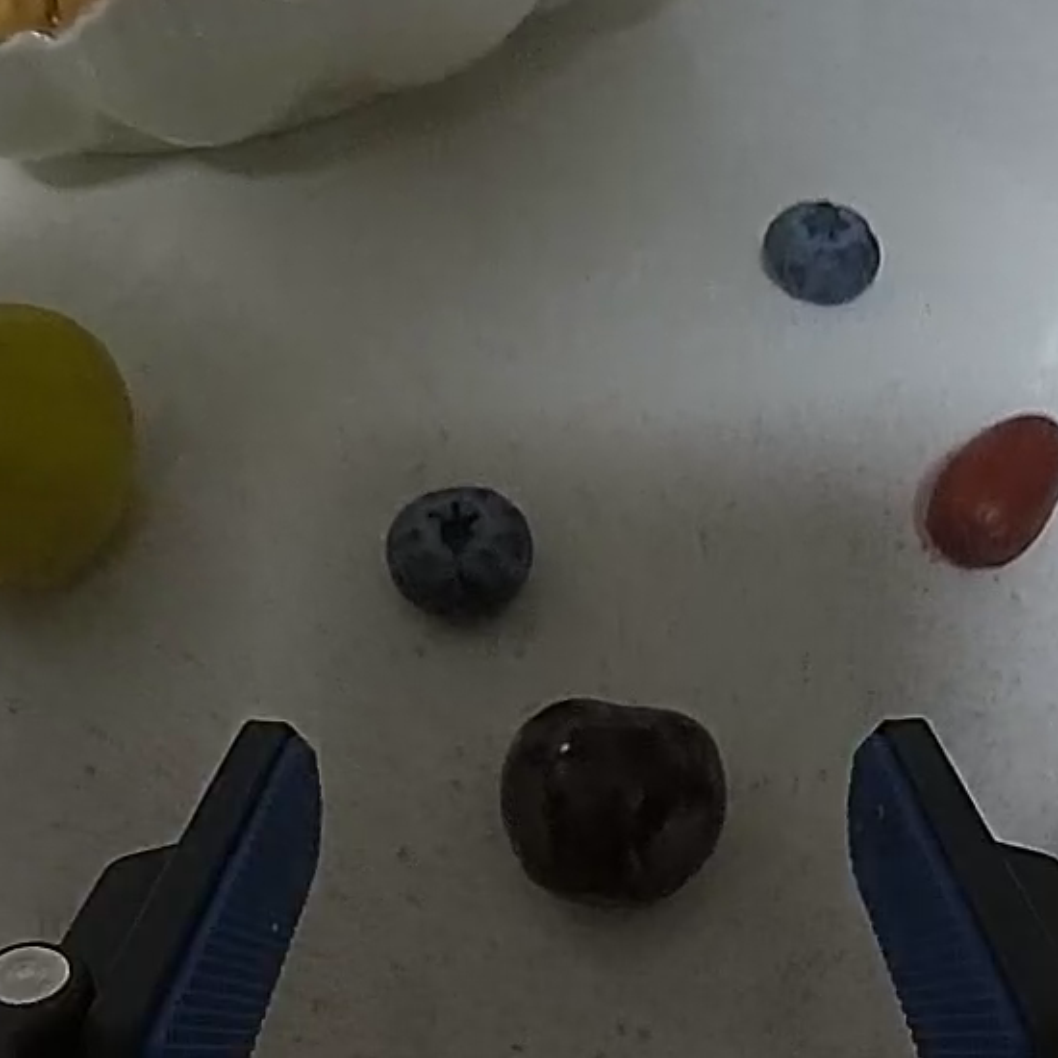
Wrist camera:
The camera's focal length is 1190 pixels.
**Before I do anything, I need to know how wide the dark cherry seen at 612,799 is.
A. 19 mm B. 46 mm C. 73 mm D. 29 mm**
D

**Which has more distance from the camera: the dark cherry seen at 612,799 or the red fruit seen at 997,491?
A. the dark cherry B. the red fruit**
B

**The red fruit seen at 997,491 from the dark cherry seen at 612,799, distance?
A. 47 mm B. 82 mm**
B

